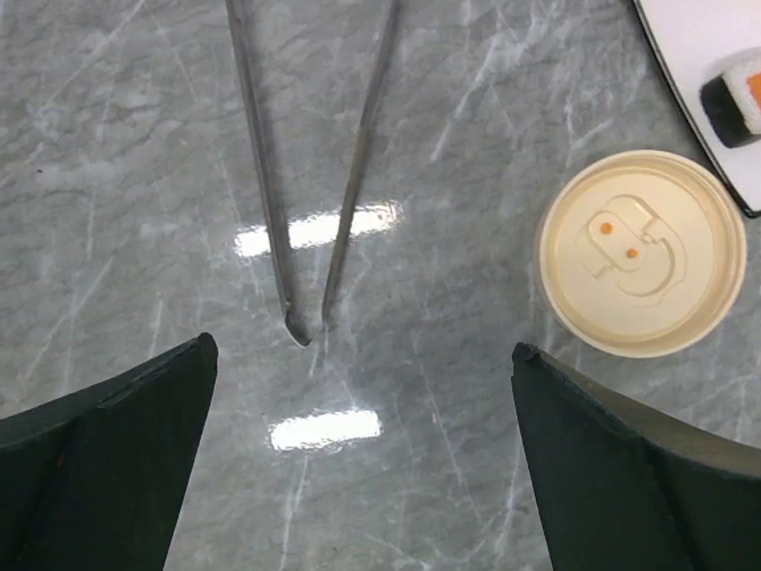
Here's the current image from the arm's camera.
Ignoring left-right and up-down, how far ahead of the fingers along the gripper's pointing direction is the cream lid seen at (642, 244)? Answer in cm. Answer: 13.4 centimeters
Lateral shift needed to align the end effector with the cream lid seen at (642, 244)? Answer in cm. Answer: right: 15.6 centimeters
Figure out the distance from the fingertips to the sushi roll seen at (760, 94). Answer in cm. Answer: 26.3 centimeters
